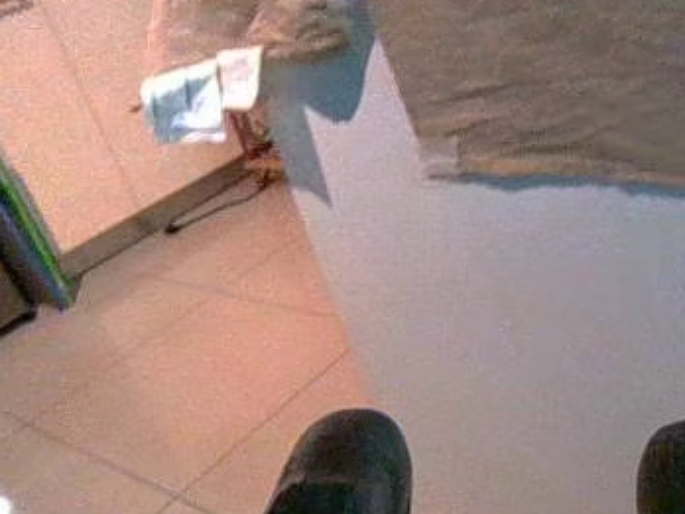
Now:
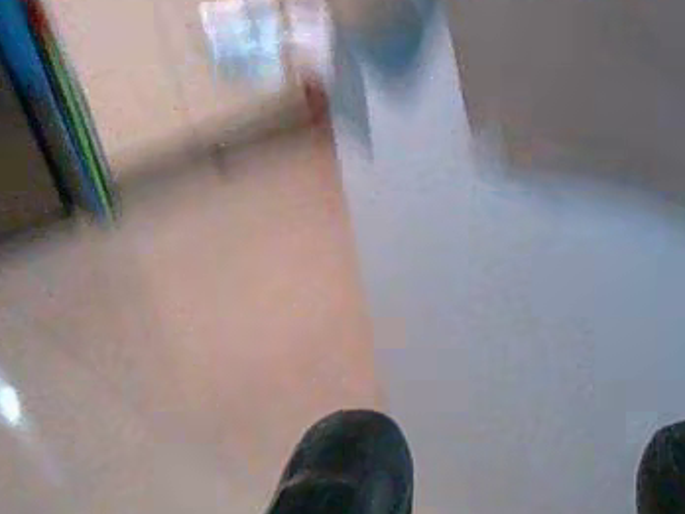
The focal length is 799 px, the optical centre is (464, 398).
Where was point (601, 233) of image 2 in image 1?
[565, 220]
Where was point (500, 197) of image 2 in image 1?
[460, 204]
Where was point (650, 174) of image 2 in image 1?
[603, 153]
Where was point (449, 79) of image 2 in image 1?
[391, 98]
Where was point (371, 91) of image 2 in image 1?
[315, 124]
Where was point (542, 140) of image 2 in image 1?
[492, 140]
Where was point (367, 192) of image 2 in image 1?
[327, 224]
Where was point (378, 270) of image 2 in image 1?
[351, 300]
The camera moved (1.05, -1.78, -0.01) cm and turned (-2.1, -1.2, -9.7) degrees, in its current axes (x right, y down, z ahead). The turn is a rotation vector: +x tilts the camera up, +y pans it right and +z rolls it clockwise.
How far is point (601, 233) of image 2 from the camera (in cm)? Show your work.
Match in image 1: (565, 220)
Lens distortion: small
With the camera's turn undone = (565, 220) rotated by (2.1, 1.2, 9.7) degrees = (614, 210)
Parallax in y = 210 − 233 = -23 px
Pixels from centre = 210 − 398 = -188 px
Depth = (focal length × move down − pixels from centre × move ahead) / parallax = (799 × (-1.78) − (-188) × (-0.01)) / (-23) = (-1422.22 − 1.88) / (-23) = -1424.1 / (-23) = 61.9 cm
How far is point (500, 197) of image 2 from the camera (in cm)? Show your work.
Match in image 1: (460, 204)
Lens distortion: small
With the camera's turn undone = (460, 204) rotated by (2.1, 1.2, 9.7) degrees = (512, 176)
Parallax in y = 176 − 197 = -21 px
Pixels from centre = 176 − 398 = -222 px
Depth = (focal length × move down − pixels from centre × move ahead) / parallax = (799 × (-1.78) − (-222) × (-0.01)) / (-21) = (-1422.22 − 2.22) / (-21) = -1424.44 / (-21) = 67.8 cm
